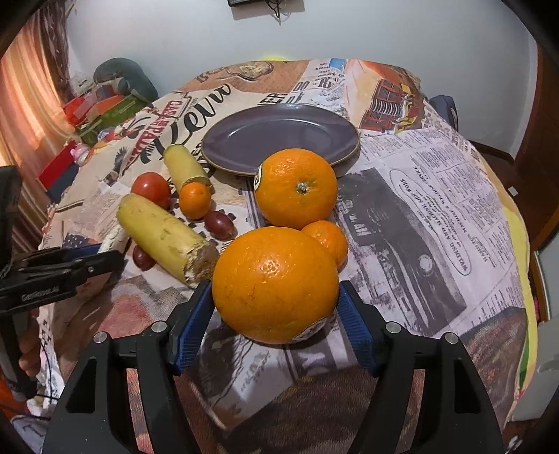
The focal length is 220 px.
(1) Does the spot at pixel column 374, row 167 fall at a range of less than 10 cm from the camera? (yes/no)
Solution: No.
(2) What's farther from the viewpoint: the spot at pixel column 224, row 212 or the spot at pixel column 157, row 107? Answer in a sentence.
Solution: The spot at pixel column 157, row 107 is more distant.
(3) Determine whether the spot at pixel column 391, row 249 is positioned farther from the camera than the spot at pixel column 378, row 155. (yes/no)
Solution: No.
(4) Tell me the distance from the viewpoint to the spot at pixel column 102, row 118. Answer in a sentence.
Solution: It's 92.4 cm away.
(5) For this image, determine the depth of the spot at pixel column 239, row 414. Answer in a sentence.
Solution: The depth is 7.9 cm.
